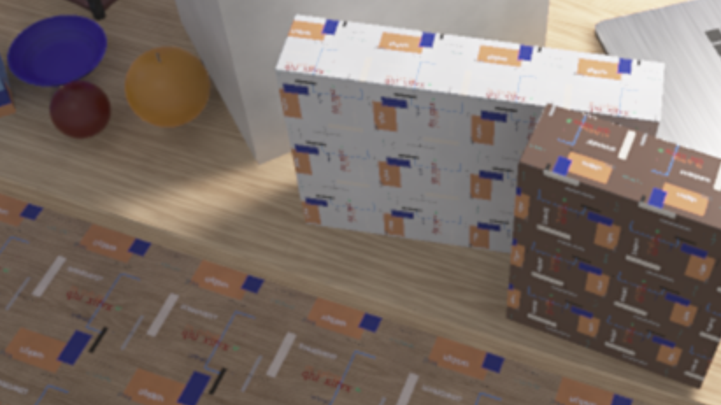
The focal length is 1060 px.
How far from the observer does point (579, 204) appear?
68.8cm

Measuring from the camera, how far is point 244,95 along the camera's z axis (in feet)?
2.906

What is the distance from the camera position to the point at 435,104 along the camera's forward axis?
2.463 ft

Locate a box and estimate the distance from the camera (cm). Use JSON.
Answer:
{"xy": [434, 123], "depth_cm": 76.9}

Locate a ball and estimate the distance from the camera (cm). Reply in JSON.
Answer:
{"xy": [79, 109], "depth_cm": 95.5}

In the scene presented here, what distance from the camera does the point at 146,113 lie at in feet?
3.138

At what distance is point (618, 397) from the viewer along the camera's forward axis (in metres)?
1.639

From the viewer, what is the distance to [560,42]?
40.26 inches
